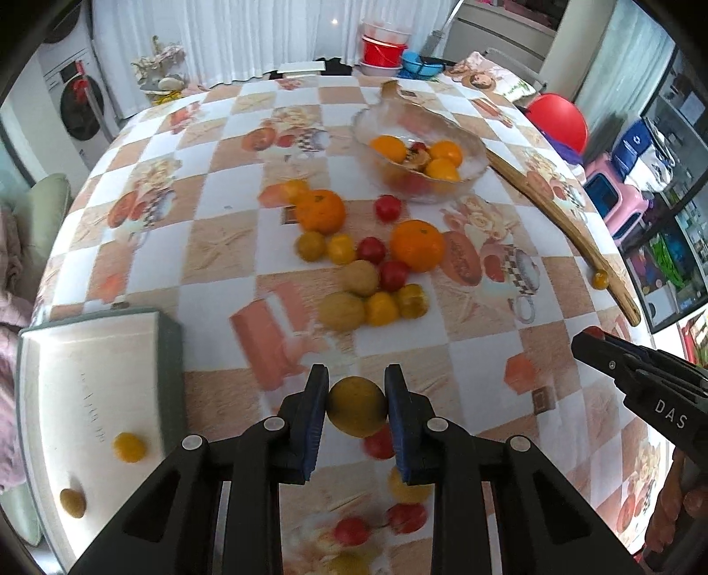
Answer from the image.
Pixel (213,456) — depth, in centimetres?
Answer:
7
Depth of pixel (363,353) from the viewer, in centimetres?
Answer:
17
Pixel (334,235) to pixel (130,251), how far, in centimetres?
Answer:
19
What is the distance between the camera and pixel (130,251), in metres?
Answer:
0.18
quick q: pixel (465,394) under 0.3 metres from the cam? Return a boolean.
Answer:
True
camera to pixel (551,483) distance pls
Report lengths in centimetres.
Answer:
4
